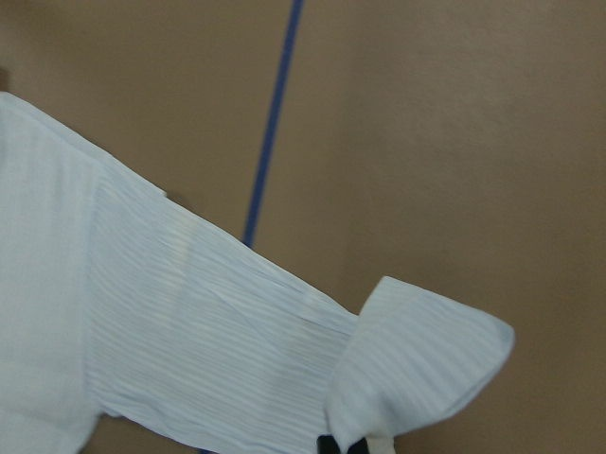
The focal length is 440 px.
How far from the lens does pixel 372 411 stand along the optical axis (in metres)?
0.161

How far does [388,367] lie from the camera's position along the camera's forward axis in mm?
171

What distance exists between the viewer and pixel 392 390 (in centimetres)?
16.7

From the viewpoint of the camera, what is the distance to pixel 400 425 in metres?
0.170

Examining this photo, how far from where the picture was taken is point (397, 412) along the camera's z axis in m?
0.168

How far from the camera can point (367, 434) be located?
15.8 centimetres

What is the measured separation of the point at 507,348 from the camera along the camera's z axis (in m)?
0.208

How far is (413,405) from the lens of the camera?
170mm
